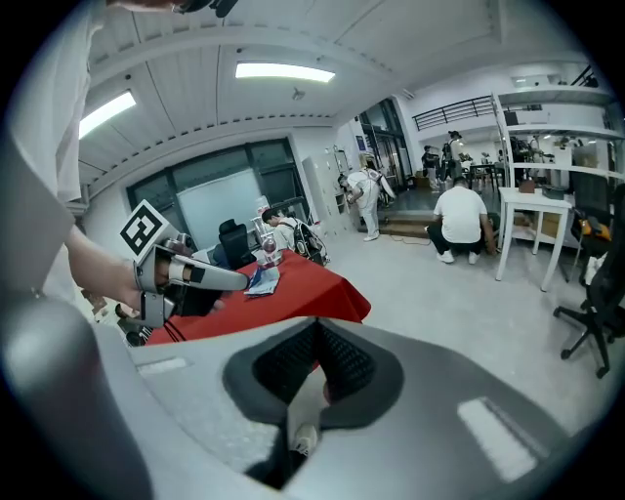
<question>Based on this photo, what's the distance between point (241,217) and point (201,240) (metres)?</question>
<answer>0.942 metres</answer>
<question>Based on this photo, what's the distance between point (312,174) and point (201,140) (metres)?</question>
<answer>2.171 metres</answer>
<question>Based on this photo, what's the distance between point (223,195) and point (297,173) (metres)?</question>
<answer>1.688 metres</answer>
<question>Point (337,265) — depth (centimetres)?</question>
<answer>219.7 centimetres from the camera.</answer>
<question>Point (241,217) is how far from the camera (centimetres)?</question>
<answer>284.1 centimetres, roughly.</answer>
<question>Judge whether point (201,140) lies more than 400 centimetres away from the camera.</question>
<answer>no</answer>
